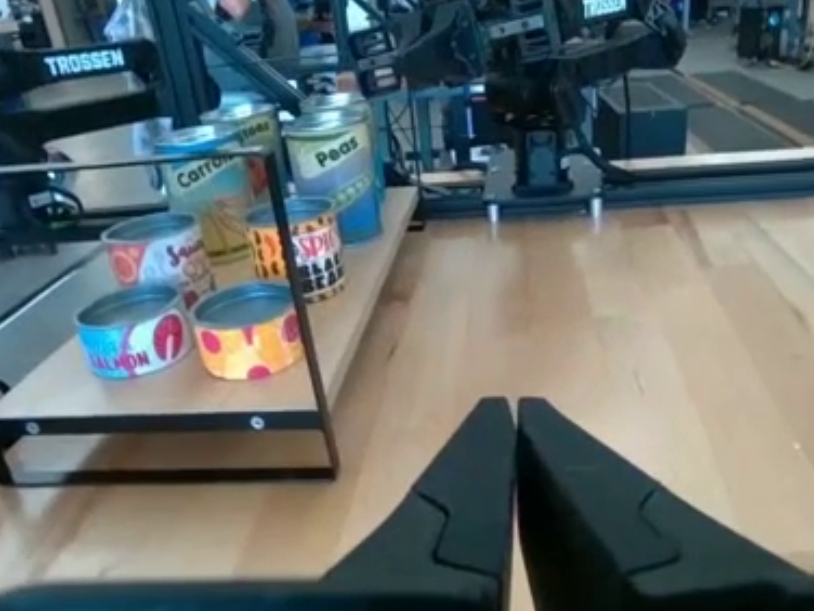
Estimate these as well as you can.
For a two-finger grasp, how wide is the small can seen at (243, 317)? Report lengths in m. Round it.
0.06
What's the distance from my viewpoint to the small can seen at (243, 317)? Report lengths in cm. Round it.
40
